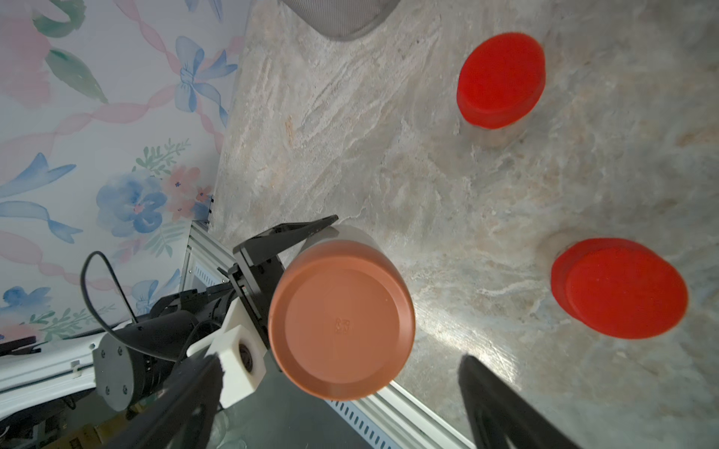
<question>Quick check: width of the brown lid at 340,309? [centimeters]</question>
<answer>That'd be about 7.6 centimeters.</answer>
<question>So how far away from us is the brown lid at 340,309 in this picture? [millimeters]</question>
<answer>The depth is 131 millimeters.</answer>
